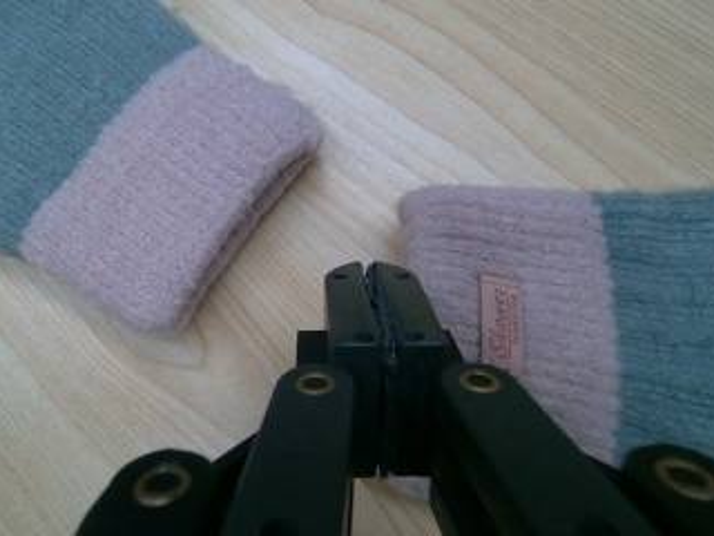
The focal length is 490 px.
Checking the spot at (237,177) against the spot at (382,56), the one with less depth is the spot at (237,177).
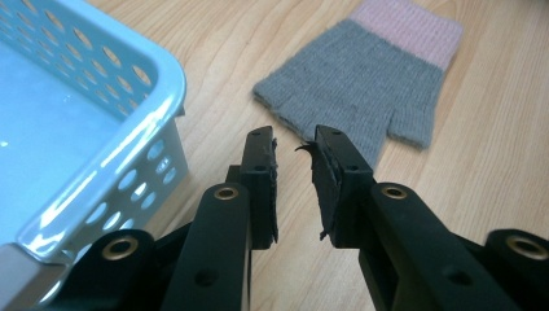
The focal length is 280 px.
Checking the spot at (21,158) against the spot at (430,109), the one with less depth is the spot at (21,158).
